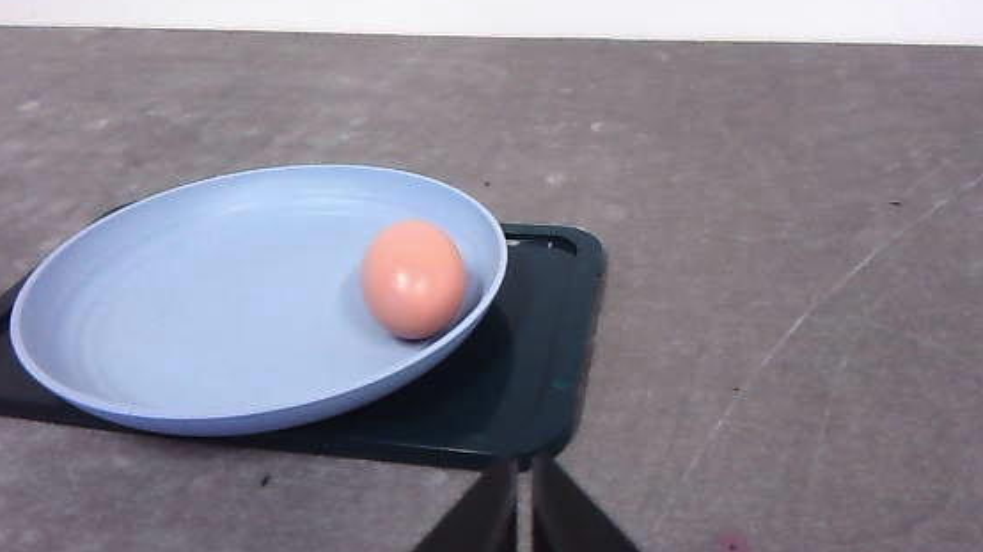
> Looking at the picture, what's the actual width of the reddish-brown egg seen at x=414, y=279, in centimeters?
around 4.3 centimeters
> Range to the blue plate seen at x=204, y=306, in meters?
around 0.364 meters
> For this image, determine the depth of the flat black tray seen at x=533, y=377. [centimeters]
around 32.2 centimeters
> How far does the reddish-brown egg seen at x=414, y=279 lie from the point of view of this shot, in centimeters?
around 31.6 centimeters
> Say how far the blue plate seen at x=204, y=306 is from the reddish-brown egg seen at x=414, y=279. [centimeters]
around 11.2 centimeters
